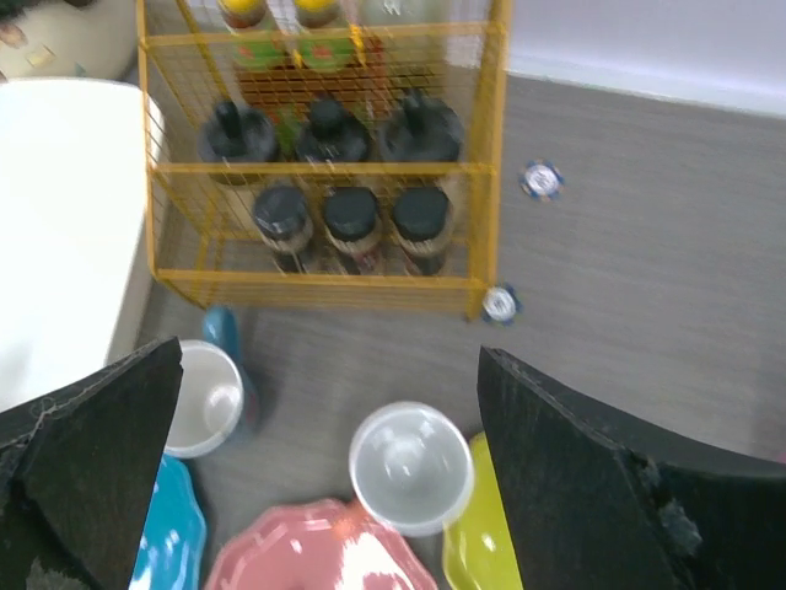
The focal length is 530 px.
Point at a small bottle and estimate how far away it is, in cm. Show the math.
Position in the image: (350, 208)
Edge pixels: (327, 231), (381, 231)
Span in pixels = 381 - 327 = 54 px
Physical span: about 4.0 cm
Depth = focal length * physical span / span in pixels = 530 * 4.0 / 54 = 39.3 cm
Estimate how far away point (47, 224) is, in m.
0.572
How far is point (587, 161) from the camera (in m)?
0.519
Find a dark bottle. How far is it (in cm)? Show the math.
Position in the image: (423, 209)
Edge pixels: (396, 231), (451, 231)
Span in pixels = 451 - 396 = 55 px
Physical span: about 3.9 cm
Depth = focal length * physical span / span in pixels = 530 * 3.9 / 55 = 37.6 cm
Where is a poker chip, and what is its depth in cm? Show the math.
Position in the image: (542, 181)
Edge pixels: (525, 167), (558, 194)
Span in pixels = sqrt((558 - 525)^2 + (194 - 167)^2) = 43 px
Physical span: about 4.2 cm
Depth = focal length * physical span / span in pixels = 530 * 4.2 / 43 = 51.8 cm
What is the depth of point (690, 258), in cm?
47.6
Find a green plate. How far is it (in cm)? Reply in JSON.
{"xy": [480, 566], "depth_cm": 41.4}
